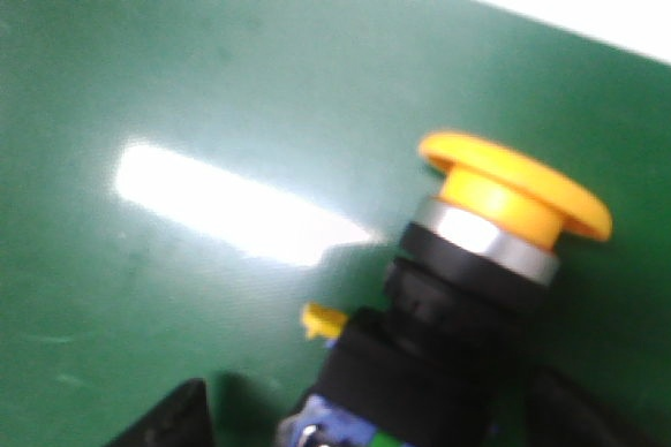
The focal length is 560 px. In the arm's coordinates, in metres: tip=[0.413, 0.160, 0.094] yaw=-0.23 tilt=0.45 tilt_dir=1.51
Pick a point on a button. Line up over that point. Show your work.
Button: at (462, 333)
Spot straight below the gripper: (376, 417)
Gap right in the image ≈ 0.017 m
Gap up in the image ≈ 0.017 m
Image right, in the arm's axes = (cos(yaw), sin(yaw)) = (cos(-0.23), sin(-0.23)) = (0.974, -0.228)
Image up, in the arm's axes = (-sin(yaw), cos(yaw)) = (0.228, 0.974)
Move = gap right × image right + gap up × image up = 0.017 × (0.974, -0.228) + 0.017 × (0.228, 0.974) = (0.020, 0.013) m
Target = tip + move = (0.413, 0.160) + (0.020, 0.013) = (0.433, 0.173) m
Distance to move = √(0.020² + 0.013²) = 0.024 m
Lined up to begin with (within 0.02 m)? 0.024 ≥ 0.02, so no
